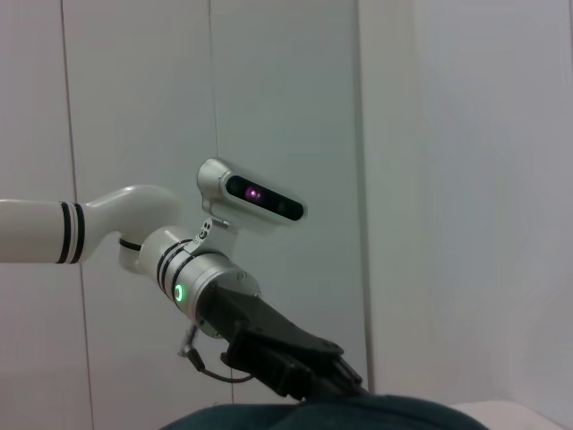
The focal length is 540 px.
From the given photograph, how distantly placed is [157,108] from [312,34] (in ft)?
1.391

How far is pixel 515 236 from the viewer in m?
0.728

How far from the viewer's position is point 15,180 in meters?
1.299

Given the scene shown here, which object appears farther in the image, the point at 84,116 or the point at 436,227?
the point at 84,116

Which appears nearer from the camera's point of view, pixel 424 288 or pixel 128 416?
pixel 424 288

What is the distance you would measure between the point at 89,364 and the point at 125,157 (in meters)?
0.524

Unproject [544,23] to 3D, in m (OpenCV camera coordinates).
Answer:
(0.294, -0.225, 0.636)

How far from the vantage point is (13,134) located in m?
1.293

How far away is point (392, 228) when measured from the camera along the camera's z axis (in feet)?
3.821

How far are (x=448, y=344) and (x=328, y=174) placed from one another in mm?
561

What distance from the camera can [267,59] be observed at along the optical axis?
1.339 m

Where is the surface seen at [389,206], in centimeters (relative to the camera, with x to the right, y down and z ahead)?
(21.1, -2.3, 117.5)

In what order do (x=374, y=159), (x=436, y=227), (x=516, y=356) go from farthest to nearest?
(x=374, y=159)
(x=436, y=227)
(x=516, y=356)

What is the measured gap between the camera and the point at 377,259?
127.9cm

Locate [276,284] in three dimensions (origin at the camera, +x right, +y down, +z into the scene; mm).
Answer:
(-41, 171, 1366)

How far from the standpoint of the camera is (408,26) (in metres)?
1.012

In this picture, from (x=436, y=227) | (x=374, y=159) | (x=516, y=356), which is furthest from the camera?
(x=374, y=159)

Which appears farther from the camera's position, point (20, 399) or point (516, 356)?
point (20, 399)

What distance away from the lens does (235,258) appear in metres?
1.354

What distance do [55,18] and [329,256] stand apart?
872mm

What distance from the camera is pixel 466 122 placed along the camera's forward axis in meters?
0.829

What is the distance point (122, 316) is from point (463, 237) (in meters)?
0.878

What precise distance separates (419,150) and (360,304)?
1.677 ft
